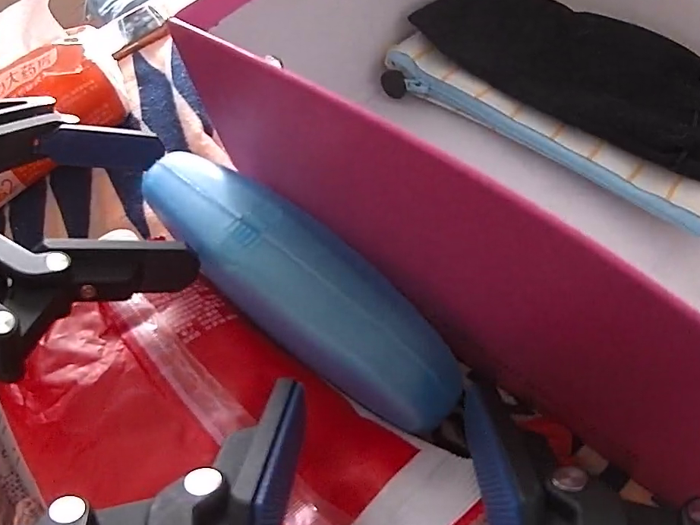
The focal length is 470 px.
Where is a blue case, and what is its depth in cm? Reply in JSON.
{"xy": [285, 270], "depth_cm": 13.5}
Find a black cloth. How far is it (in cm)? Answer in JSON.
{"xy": [610, 77], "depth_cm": 19.9}
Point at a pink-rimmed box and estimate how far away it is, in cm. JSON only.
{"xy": [682, 373], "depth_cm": 7.6}
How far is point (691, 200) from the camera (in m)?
0.17
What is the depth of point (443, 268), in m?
0.12
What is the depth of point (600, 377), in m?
0.10
